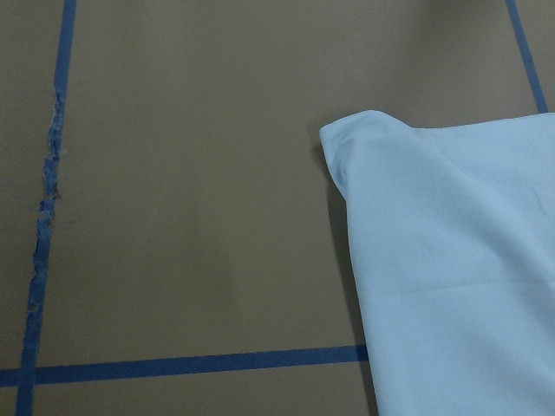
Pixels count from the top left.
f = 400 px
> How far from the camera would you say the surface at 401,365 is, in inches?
10.3 in
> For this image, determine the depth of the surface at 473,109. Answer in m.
0.340 m
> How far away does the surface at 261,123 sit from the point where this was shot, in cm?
31.4 cm
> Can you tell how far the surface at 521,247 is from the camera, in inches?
11.8 in
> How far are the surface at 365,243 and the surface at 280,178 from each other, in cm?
7.8 cm
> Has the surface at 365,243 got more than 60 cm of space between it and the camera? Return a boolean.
false
